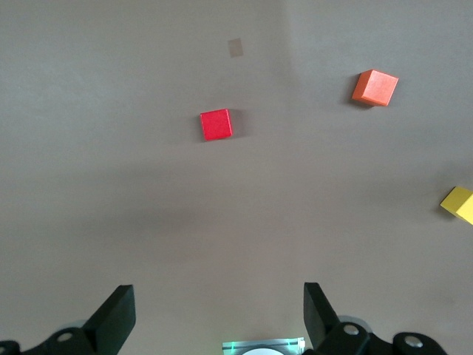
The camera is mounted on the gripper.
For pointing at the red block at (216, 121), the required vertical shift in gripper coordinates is up.
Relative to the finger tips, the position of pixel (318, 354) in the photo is lower.
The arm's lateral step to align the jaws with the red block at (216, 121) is 3.0 cm to the left.
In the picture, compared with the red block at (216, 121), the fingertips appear lower.
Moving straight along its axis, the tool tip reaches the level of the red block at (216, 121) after 34.9 cm.
